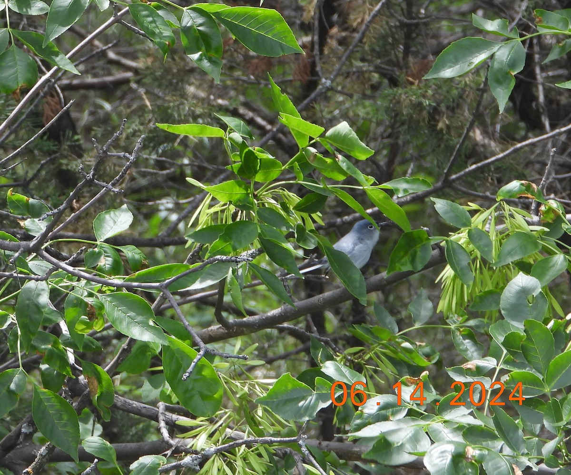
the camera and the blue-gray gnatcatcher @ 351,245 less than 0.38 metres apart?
No
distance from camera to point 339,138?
Around 0.404 metres.
